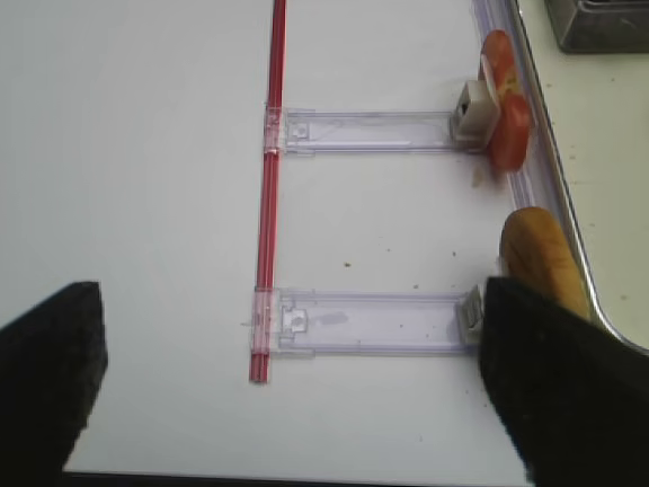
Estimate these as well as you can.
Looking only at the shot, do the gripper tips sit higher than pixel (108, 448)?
Yes.
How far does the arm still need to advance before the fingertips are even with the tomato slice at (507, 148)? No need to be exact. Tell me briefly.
The tomato slice at (507, 148): 21cm.
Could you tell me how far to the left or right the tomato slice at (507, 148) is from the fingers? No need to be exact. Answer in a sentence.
It's 13cm to the right.
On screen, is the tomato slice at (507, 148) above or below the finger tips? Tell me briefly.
In the picture, the tomato slice at (507, 148) is above the finger tips.
